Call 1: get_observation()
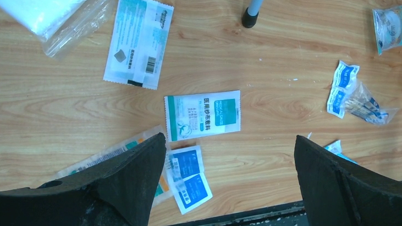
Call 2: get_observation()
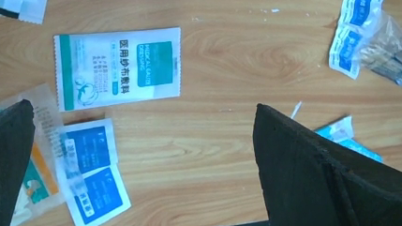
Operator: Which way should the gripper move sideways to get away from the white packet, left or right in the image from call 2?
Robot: right
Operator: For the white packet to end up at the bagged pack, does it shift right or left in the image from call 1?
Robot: right
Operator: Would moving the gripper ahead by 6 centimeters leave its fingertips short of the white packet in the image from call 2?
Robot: yes
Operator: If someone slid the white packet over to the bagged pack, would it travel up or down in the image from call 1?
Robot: up
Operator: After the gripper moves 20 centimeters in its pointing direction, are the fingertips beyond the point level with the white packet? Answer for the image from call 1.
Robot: yes
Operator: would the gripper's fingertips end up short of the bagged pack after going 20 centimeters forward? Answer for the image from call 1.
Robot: yes
